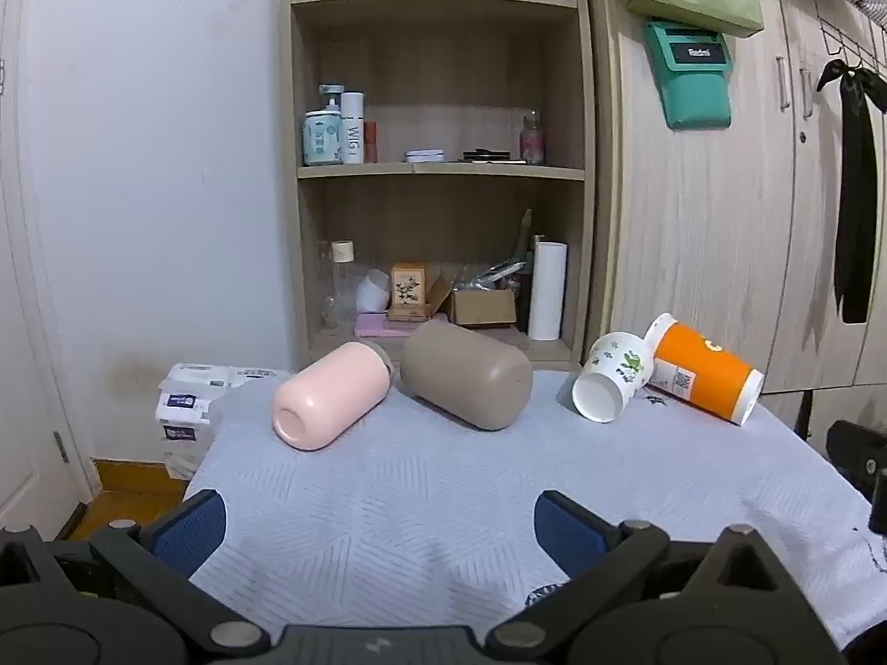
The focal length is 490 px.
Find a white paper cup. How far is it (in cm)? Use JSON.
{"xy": [619, 366], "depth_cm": 40.7}
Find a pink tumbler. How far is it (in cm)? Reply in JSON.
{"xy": [316, 404], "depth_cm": 37.3}
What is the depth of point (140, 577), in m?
0.071
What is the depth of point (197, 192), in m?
1.054
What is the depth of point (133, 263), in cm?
113.1
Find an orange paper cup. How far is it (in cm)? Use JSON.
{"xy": [694, 369], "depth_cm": 41.7}
